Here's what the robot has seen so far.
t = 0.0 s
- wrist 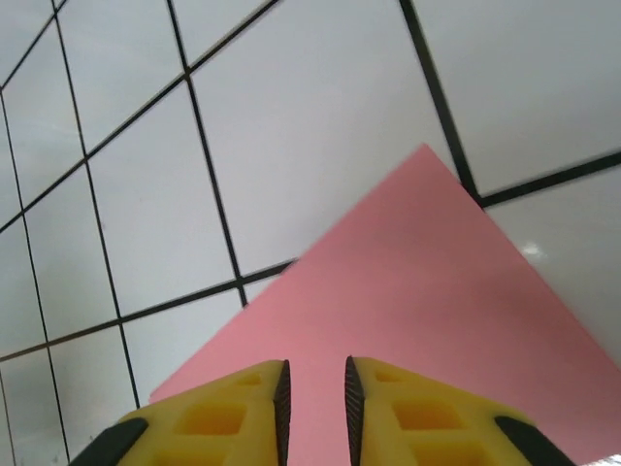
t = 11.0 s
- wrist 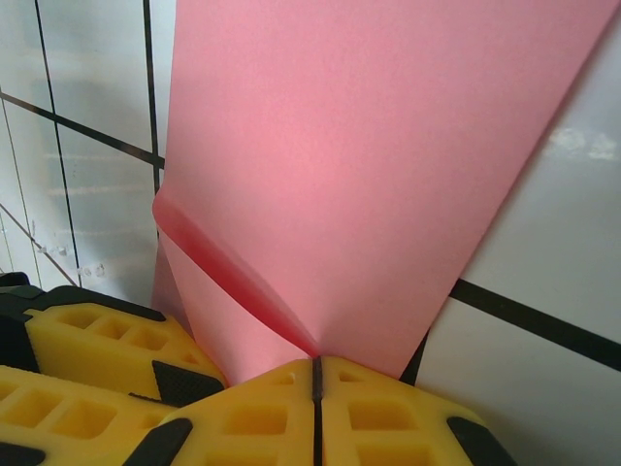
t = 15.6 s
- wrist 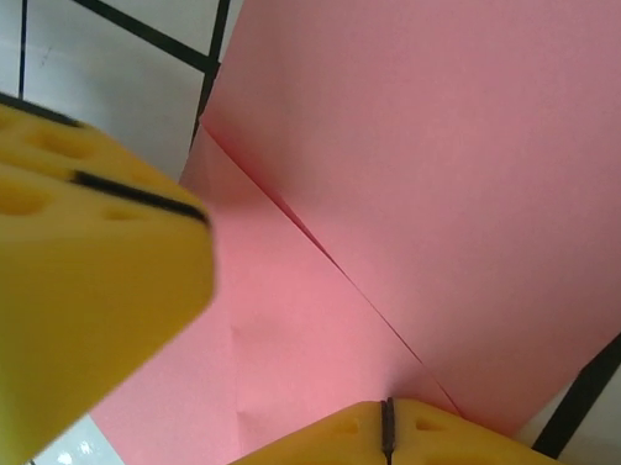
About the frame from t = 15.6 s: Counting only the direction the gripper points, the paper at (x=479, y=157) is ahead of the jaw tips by 8 millimeters.
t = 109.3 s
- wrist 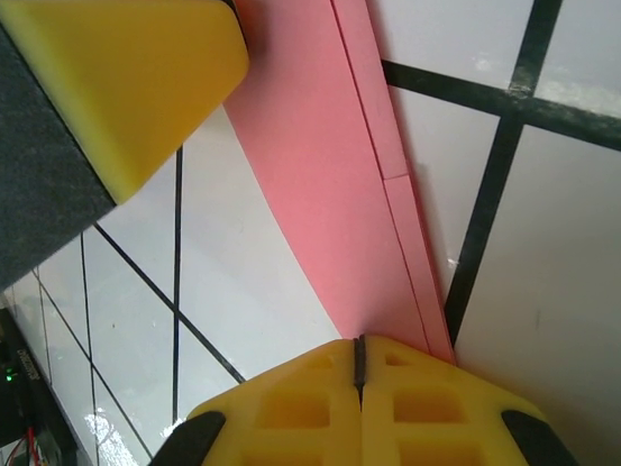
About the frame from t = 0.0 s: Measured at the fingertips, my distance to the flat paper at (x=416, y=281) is 48 millimeters.
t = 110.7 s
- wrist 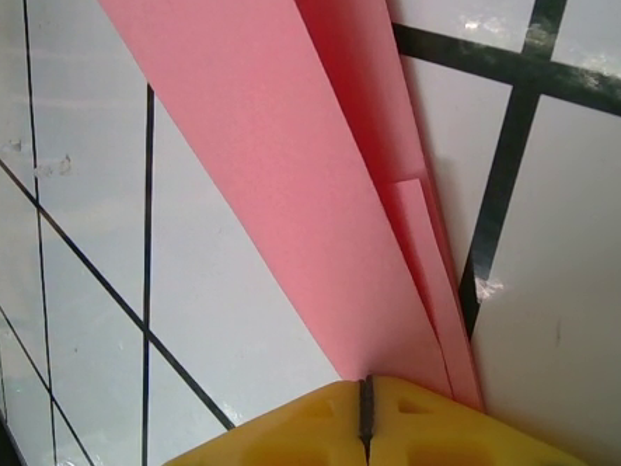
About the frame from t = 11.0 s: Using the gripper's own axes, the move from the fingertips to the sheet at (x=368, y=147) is 9 millimeters to the right, 55 millimeters up and 4 millimeters forward.
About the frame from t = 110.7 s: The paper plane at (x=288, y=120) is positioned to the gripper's left.
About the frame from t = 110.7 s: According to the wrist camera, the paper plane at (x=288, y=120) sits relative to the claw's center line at 46 millimeters up.
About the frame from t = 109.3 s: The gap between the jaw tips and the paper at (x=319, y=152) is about 46 millimeters.
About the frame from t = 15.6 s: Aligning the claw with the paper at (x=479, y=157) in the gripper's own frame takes 14 millimeters to the right and 51 millimeters up.
